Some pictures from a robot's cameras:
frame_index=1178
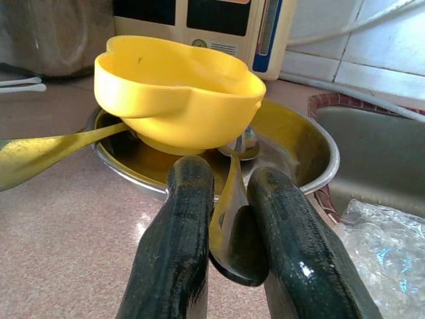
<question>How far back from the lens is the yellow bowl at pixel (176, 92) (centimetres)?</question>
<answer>approximately 13.8 centimeters</answer>
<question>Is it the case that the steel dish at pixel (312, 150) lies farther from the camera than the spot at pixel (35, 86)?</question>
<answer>no</answer>
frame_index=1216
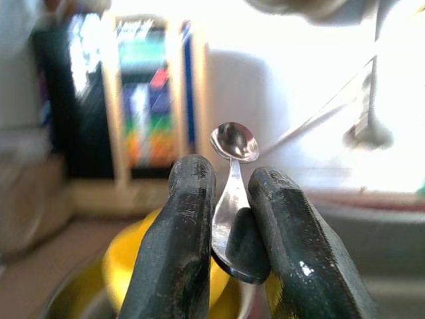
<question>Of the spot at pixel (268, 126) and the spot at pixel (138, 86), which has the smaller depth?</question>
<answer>the spot at pixel (138, 86)</answer>
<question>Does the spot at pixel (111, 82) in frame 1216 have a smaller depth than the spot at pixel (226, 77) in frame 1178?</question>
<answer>no</answer>
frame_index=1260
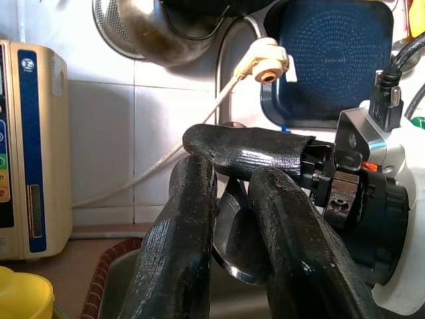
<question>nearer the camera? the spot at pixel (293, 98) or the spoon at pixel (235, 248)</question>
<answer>the spoon at pixel (235, 248)</answer>
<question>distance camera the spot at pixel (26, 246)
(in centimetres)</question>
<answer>approximately 33.0 centimeters</answer>
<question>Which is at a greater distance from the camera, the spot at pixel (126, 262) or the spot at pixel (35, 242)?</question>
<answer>the spot at pixel (126, 262)</answer>
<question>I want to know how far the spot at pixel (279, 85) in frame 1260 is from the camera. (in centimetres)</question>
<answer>approximately 55.0 centimeters</answer>
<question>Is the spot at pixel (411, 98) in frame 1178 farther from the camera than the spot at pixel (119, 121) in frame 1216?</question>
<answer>yes</answer>
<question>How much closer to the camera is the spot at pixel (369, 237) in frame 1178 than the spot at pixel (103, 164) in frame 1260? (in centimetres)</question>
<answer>38.8 centimeters</answer>
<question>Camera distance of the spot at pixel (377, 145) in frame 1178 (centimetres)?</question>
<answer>approximately 39.1 centimeters</answer>
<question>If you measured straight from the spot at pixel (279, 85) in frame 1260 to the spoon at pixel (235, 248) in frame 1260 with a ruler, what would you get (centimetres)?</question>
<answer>approximately 51.4 centimeters</answer>
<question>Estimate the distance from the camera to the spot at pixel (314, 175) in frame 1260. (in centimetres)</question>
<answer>approximately 11.6 centimeters</answer>
